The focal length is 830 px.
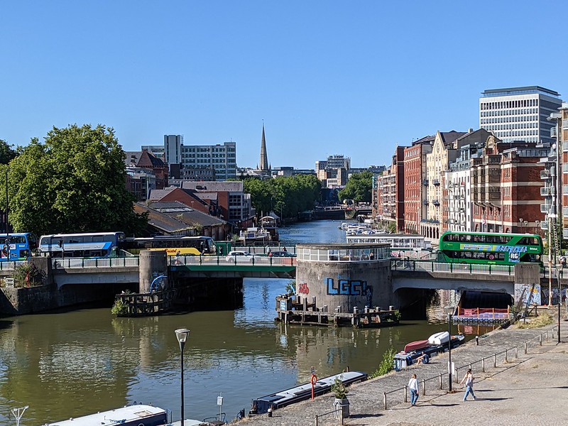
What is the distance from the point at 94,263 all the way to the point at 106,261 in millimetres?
1191

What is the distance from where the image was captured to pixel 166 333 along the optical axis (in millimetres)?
66125

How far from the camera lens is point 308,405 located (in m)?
38.2

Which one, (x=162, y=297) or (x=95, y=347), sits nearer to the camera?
(x=95, y=347)

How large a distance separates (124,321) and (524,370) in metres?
39.5

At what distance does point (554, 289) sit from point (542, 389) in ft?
89.7

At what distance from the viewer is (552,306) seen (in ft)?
208

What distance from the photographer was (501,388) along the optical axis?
39125mm

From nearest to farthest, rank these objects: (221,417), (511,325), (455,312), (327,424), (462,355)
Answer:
(327,424), (221,417), (462,355), (511,325), (455,312)

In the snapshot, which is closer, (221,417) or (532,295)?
(221,417)

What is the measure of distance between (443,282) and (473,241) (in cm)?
819

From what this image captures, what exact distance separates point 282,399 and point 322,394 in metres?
2.96

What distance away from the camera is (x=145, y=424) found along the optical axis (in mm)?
36531

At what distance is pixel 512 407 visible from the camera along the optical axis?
35469 mm

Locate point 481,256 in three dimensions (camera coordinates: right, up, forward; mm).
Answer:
(17797, -3944, 74562)

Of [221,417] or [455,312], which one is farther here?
[455,312]

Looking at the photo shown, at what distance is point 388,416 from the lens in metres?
34.8

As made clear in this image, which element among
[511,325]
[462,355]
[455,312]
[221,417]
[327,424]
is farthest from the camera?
[455,312]

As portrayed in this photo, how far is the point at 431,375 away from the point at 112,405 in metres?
17.1

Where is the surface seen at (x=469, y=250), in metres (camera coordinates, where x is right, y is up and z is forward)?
(16.94, -3.47, 75.31)

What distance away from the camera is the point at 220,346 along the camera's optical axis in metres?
60.2

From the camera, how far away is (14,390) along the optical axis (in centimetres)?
4822

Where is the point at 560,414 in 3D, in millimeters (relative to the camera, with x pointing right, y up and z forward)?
(11443, -8358, 34156)
